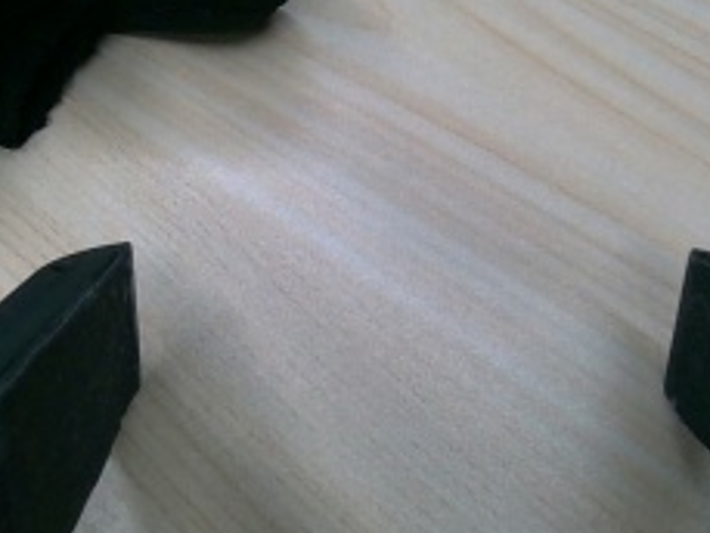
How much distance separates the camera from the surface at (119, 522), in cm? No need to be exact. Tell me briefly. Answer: Measured from the camera, the surface at (119, 522) is 9 centimeters away.
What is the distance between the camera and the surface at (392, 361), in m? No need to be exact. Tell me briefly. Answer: The estimated depth of the surface at (392, 361) from the camera is 0.11 meters.
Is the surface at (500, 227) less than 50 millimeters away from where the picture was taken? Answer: nope
